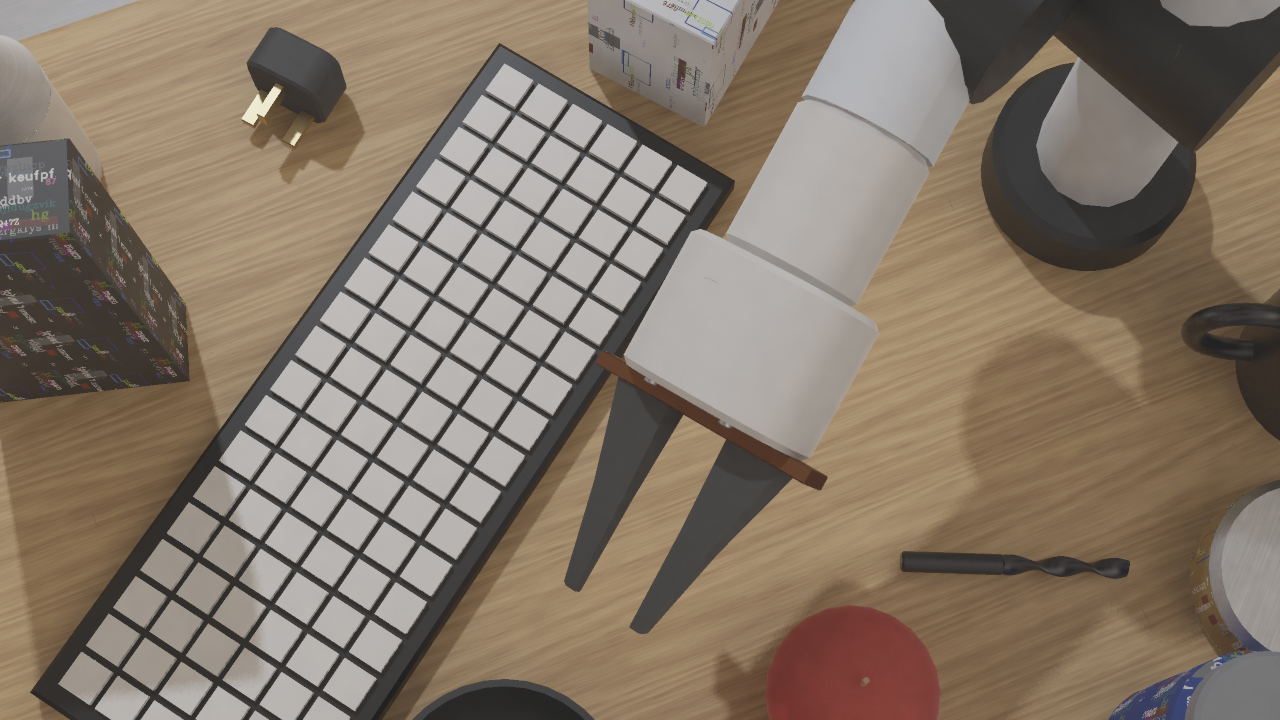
So how far is the point at <465, 546> from the point at <980, 567>?
A) 128 millimetres
B) 682 millimetres
C) 390 millimetres
D) 223 millimetres
=> D) 223 millimetres
Estimate the distance that separates the keyboard located at <397, 419> and the plug located at <293, 82>.
A) 82 millimetres
B) 42 millimetres
C) 161 millimetres
D) 314 millimetres
=> C) 161 millimetres
What's the range from the camera to the plug located at <293, 82>?
A) 821 millimetres
B) 1516 millimetres
=> A) 821 millimetres
In this picture, how far from the camera is the keyboard located at <397, 419>?
A) 801 millimetres
B) 394 millimetres
=> A) 801 millimetres
Where along the depth axis is the point at <1149, 105>, counting from the camera?
A) 1479 millimetres
B) 691 millimetres
C) 3165 millimetres
=> B) 691 millimetres
What is the direct line distance between the point at <1149, 105> and the point at <1008, 255>?
A) 160 millimetres
B) 257 millimetres
C) 100 millimetres
=> A) 160 millimetres
Report the point-to-point distance between the point at <641, 85> and the point at <396, 546>.
A) 390 millimetres
B) 244 millimetres
=> B) 244 millimetres
